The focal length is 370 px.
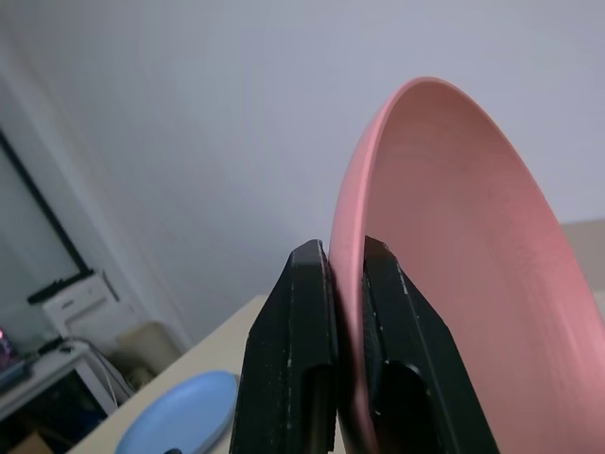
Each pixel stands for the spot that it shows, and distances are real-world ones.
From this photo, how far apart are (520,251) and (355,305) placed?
6.49 inches

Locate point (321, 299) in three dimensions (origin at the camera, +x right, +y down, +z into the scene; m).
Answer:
(0.004, 0.013, 0.066)

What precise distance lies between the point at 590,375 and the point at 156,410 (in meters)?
0.623

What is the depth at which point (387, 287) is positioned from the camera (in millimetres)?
69

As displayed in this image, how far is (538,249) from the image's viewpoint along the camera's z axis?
0.197 m

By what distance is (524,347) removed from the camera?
0.181 metres

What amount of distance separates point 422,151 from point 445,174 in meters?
0.024

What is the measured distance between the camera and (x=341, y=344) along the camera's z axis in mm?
69

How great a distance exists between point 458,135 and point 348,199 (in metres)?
0.110

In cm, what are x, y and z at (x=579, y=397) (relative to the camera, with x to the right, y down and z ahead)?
(13.0, 7.9, 17.1)

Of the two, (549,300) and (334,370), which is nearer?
(334,370)

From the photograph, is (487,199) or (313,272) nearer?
(313,272)

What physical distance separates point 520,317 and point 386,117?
146 mm

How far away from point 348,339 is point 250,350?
0.060 ft

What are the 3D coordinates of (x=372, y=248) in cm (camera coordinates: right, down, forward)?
(1.5, 0.4, 7.8)

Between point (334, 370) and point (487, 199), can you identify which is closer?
point (334, 370)

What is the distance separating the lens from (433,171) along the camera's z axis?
162mm

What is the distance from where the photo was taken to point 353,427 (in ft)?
0.210

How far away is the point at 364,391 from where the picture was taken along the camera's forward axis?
0.063m

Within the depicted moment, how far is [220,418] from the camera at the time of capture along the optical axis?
0.531 metres

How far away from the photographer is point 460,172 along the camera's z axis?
0.176 meters
